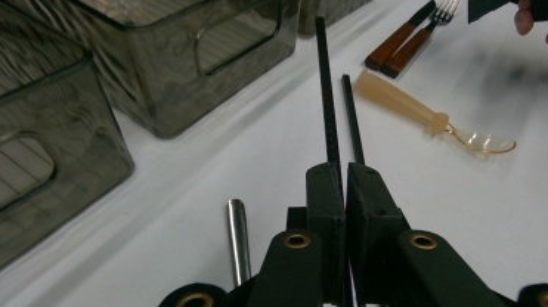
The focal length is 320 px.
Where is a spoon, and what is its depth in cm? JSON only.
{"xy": [372, 87], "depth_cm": 25.3}
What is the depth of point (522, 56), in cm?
35.2
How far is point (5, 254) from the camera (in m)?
0.14
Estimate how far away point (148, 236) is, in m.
0.17
